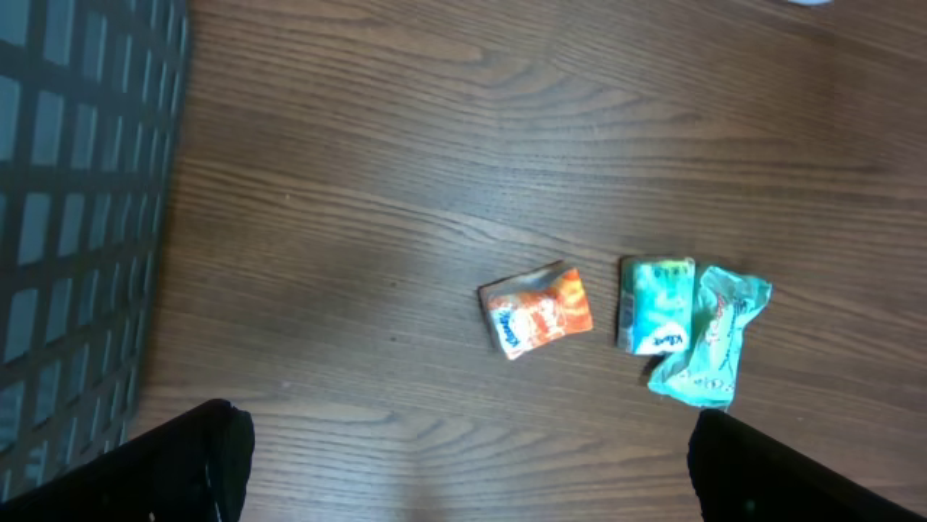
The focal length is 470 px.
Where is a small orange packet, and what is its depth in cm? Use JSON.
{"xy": [536, 303], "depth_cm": 34.1}
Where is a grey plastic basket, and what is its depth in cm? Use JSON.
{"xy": [94, 52], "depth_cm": 18.8}
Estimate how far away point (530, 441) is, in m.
0.39
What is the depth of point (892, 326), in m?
0.43
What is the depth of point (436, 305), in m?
0.36
